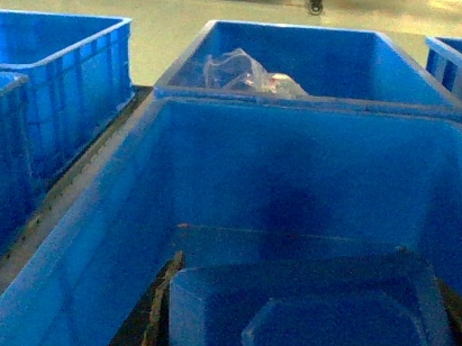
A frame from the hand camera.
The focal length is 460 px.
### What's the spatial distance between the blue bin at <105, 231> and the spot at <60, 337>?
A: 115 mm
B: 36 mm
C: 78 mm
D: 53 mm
C

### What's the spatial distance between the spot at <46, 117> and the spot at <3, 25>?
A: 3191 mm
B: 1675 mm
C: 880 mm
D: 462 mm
D

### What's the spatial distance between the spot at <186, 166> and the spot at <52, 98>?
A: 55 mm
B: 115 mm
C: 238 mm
C

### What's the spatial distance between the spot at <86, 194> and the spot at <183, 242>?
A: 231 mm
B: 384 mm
A

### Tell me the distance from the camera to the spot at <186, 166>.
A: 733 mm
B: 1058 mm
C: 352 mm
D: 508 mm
D

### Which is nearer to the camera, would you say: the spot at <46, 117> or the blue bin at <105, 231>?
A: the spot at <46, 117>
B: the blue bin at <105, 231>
B

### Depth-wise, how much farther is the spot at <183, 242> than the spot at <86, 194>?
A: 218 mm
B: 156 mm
A

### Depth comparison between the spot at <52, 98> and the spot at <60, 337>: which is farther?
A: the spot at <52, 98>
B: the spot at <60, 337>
A

